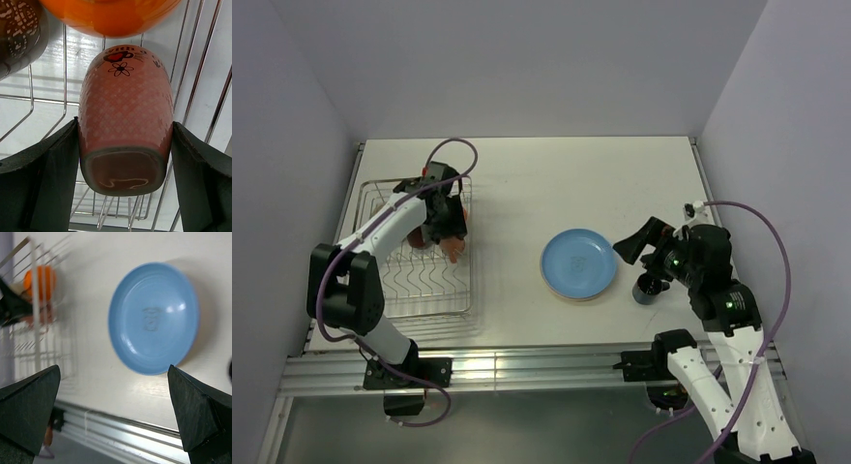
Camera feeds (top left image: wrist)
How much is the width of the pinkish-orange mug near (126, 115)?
5.4 cm, roughly.
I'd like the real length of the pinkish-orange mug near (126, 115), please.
9.7 cm, roughly.
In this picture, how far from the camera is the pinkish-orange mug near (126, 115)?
The depth is 11.5 cm.
